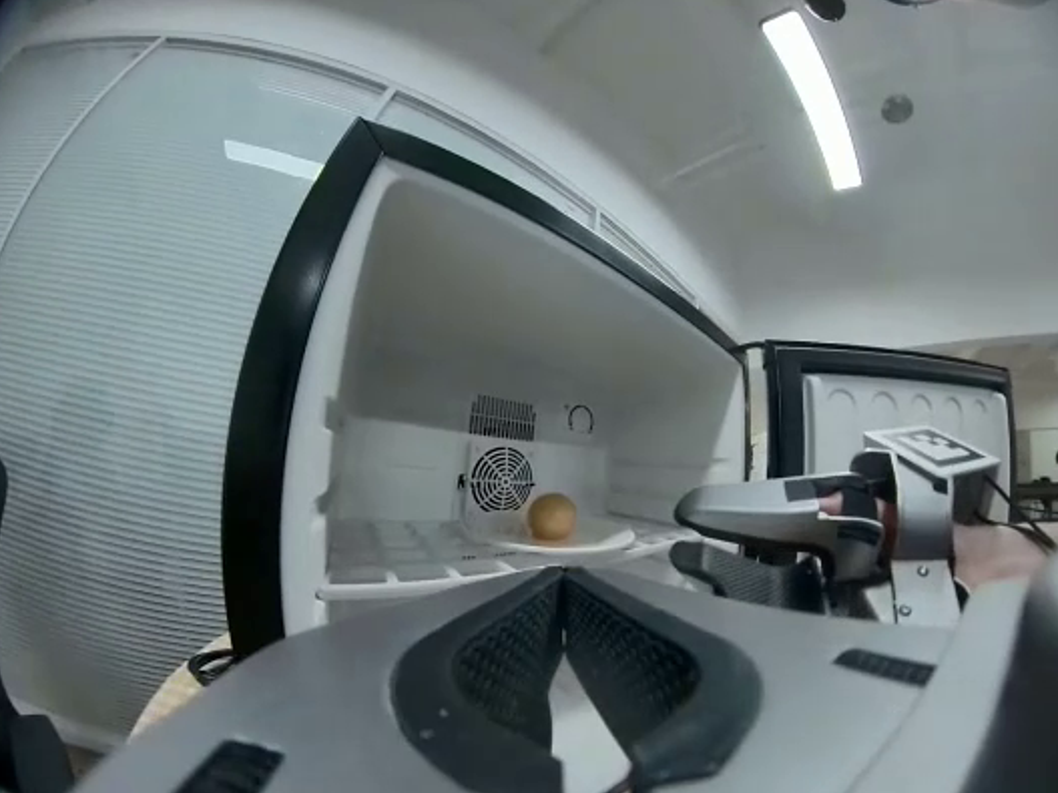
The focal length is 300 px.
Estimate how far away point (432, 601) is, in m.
0.08
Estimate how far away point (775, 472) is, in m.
0.27
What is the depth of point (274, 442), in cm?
8.1
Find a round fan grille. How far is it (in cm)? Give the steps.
Location: (500, 478)
Edges: (501, 446), (501, 510)
Span in pixels = 510 - 446 = 64 px
True span ≈ 7.6 cm
Distance from the camera = focal length × true span / span in pixels = 300 × 7.6 / 64 = 35.6 cm
